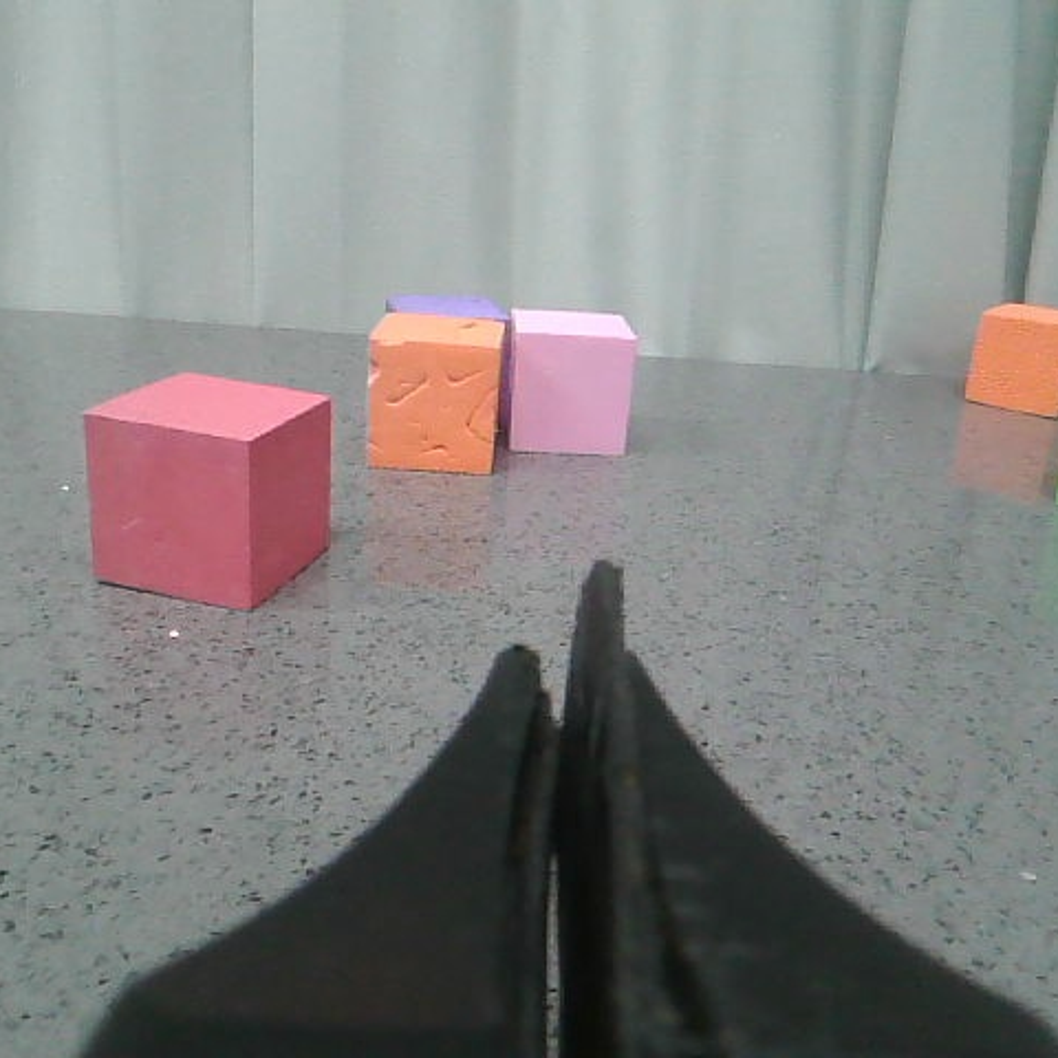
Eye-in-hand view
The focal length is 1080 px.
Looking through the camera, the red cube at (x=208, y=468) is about 0.349 m away.
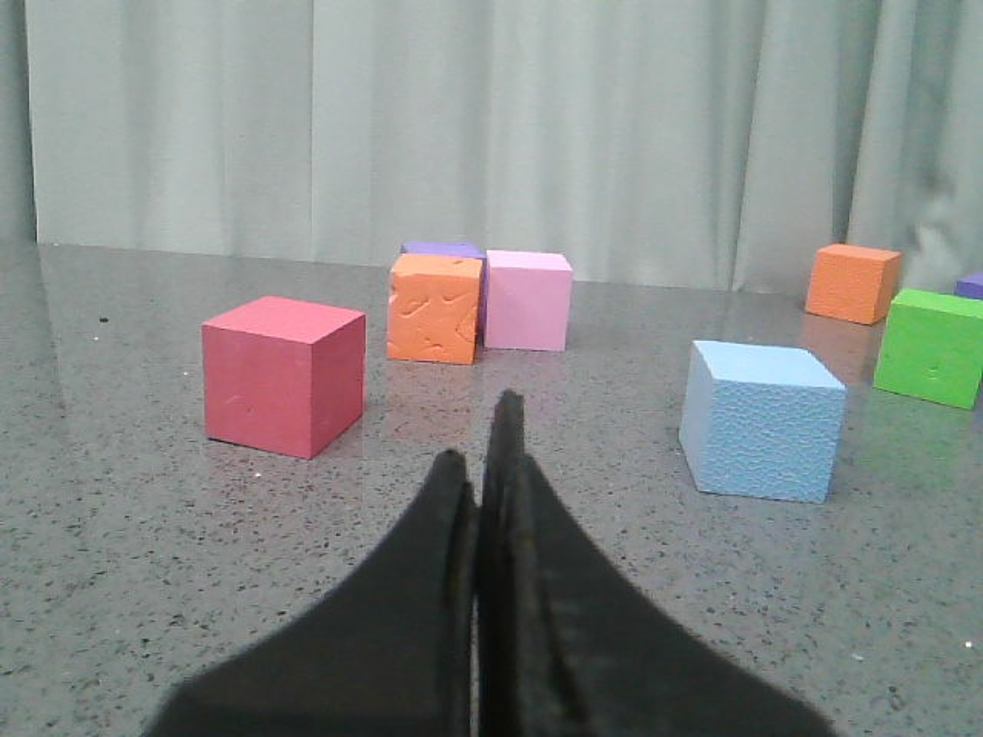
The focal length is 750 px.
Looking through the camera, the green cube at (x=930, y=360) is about 0.500 m away.
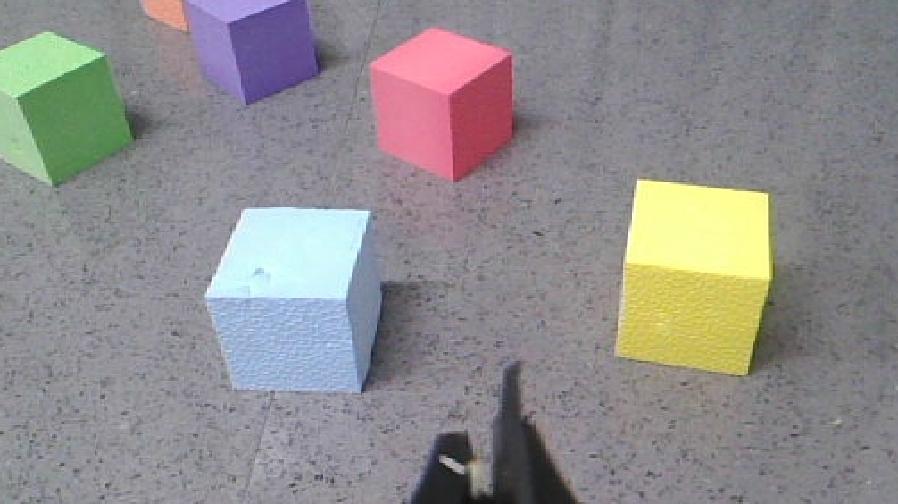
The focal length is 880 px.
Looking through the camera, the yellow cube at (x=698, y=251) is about 0.375 m away.
